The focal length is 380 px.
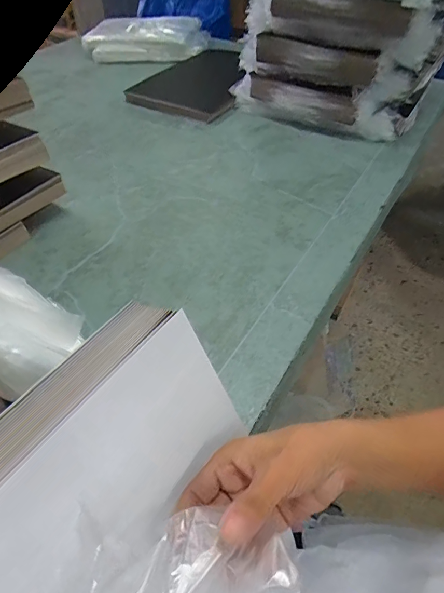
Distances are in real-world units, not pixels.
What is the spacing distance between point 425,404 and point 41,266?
4.388 feet

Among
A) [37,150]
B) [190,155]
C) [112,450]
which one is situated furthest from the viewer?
[190,155]

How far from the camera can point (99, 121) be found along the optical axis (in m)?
0.936

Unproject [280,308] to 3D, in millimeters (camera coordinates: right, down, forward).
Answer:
(78, 15, 508)

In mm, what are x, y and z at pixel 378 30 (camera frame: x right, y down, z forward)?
(277, -469, 677)

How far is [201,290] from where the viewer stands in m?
0.530

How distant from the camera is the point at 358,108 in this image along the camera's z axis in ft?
2.462

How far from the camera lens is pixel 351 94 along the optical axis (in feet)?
2.414

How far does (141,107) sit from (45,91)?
31.2 cm

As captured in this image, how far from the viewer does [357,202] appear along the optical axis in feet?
2.123

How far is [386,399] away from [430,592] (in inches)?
46.67

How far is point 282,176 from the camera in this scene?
28.62 inches

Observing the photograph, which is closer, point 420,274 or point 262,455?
point 262,455

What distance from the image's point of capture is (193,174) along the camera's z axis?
70.4 centimetres

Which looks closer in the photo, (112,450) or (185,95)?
(112,450)

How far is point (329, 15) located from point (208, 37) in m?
0.759

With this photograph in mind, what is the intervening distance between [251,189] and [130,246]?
0.242 m

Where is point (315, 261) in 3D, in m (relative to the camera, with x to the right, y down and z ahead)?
(0.137, -0.051, 0.560)

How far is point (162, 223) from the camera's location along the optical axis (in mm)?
629

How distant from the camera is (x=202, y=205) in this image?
650 millimetres

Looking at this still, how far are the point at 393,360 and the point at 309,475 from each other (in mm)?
1351

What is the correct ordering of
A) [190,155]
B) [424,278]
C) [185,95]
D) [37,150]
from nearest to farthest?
[37,150] < [190,155] < [185,95] < [424,278]

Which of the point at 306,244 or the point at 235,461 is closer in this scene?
the point at 235,461
